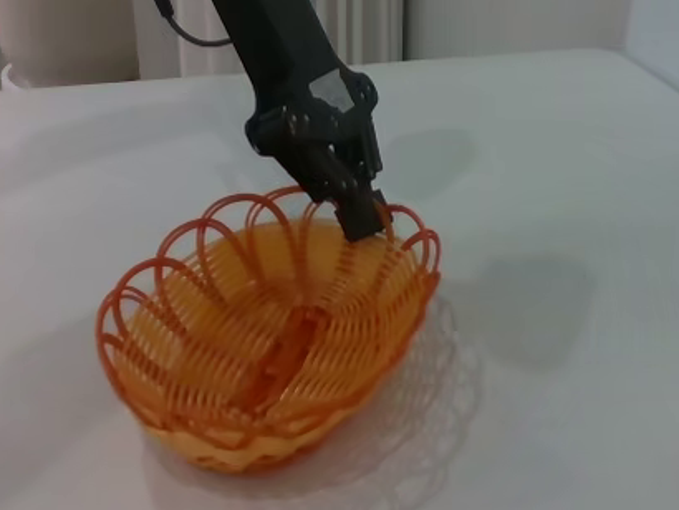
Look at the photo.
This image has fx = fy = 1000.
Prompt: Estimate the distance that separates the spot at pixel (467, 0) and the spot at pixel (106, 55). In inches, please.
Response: Close to 35.9 in.

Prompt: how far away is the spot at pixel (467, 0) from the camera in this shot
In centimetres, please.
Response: 140.3 cm, roughly.

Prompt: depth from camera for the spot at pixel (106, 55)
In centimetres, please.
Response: It's 203.8 cm away.

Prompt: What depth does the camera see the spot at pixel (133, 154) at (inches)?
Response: About 25.4 in.

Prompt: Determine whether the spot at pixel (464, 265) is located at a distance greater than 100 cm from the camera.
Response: No.

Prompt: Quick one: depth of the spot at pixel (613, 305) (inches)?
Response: I'd say 19.3 in.

